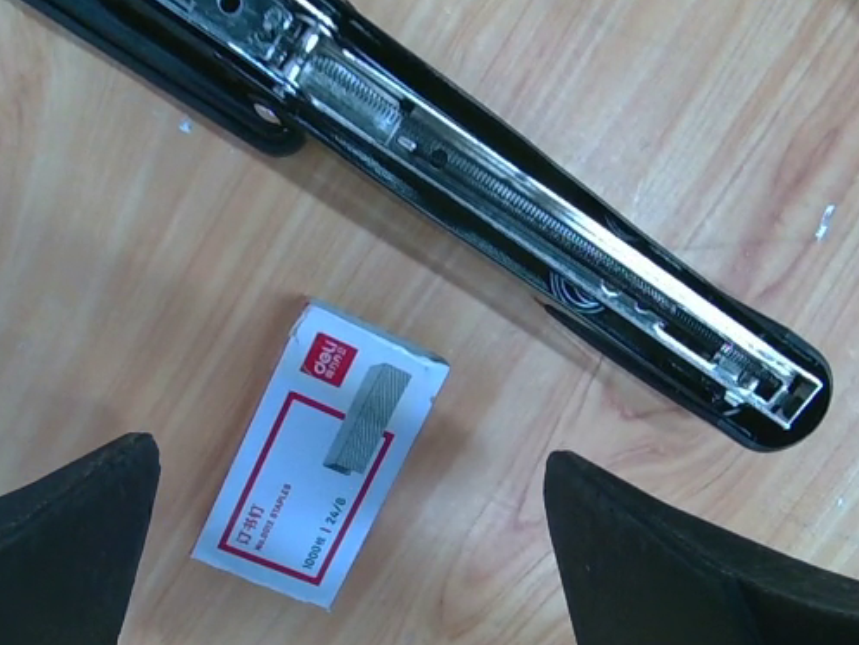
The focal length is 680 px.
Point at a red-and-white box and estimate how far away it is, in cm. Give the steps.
Location: (351, 391)
Opposite edges: (263, 585), (379, 330)
Size in pixels = sqrt((379 - 263)**2 + (585 - 330)**2) = 280 px
Physical size ~ 6.8 cm
Depth = focal length * physical size / size in pixels = 680 * 6.8 / 280 = 16.5 cm
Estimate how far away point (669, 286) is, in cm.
14.6
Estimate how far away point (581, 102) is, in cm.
16.1
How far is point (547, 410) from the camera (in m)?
0.178
